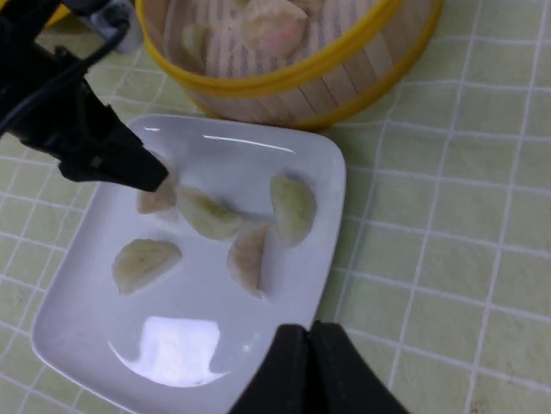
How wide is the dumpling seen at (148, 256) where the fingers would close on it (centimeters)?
3.5
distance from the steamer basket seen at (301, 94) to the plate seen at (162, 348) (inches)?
8.7
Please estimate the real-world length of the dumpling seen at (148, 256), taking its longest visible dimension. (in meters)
0.053
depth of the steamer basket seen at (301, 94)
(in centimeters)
41.2
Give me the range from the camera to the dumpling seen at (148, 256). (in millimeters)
450
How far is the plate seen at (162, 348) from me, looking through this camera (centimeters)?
43.0
